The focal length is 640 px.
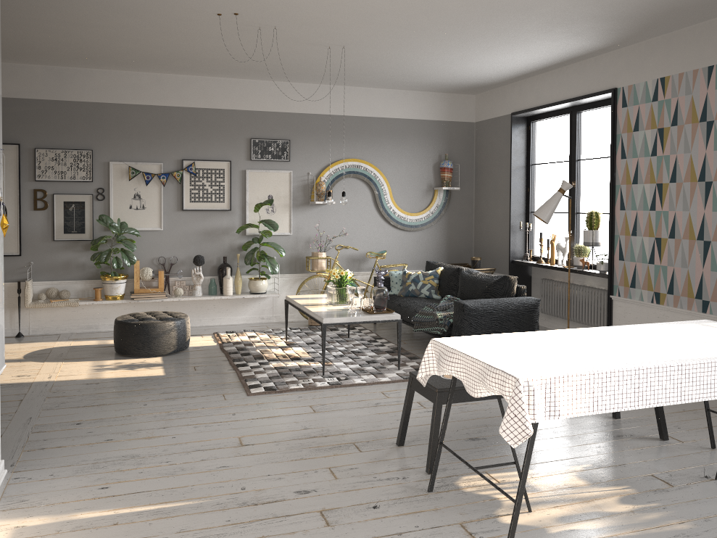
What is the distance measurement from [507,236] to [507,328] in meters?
2.35

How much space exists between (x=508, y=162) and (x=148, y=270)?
14.9 ft

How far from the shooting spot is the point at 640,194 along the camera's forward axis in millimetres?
5953

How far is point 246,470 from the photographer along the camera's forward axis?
363 centimetres

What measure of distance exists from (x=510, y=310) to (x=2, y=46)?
18.2 ft

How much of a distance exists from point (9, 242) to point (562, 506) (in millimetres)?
6307

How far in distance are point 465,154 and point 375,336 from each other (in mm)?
3116

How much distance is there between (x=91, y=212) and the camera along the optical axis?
7258 mm

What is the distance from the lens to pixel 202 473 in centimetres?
359

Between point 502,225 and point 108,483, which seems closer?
point 108,483

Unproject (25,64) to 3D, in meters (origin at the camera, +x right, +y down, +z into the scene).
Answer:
(-3.66, -2.24, 6.90)

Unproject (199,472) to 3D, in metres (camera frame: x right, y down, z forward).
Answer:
(-0.88, 1.11, 3.60)

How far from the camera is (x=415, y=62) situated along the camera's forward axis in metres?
6.74

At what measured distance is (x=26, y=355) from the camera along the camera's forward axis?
6.24 meters

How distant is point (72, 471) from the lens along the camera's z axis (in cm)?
359

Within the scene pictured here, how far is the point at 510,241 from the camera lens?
8.00 metres

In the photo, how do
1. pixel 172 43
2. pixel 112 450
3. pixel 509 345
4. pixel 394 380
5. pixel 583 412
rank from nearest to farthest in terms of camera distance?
pixel 583 412
pixel 509 345
pixel 112 450
pixel 394 380
pixel 172 43

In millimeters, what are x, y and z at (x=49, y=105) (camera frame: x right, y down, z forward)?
(-3443, -1821, 7023)

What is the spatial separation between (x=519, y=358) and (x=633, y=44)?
14.2ft

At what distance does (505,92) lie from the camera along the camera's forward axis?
8.01 meters

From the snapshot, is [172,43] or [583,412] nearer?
[583,412]

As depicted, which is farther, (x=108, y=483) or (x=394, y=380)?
(x=394, y=380)

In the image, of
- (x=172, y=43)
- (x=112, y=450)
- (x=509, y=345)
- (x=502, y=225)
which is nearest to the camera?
(x=509, y=345)
